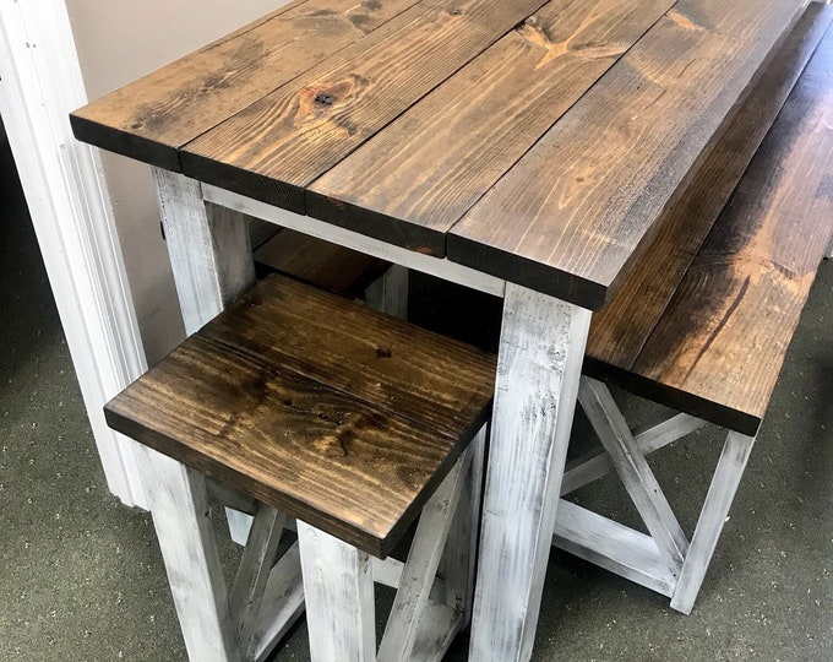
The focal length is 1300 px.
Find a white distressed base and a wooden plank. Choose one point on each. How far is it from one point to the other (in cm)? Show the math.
White distressed base: at (651, 503), depth ~ 181.6 cm
Wooden plank: at (287, 440), depth ~ 140.4 cm
Offset across the image ~ 48.3 cm
Depth offset = 181.6 - 140.4 = 41.2 cm
Distance = sqrt(offset across the image**2 + depth offset**2) = sqrt(48.3**2 + 41.2**2) = 63.5 cm
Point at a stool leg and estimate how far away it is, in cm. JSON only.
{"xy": [191, 557], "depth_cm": 155.0}
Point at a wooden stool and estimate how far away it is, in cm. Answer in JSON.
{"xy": [319, 467], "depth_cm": 137.6}
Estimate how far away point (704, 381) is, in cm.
156.0
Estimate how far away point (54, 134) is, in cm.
158.7
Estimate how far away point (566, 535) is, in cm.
192.4
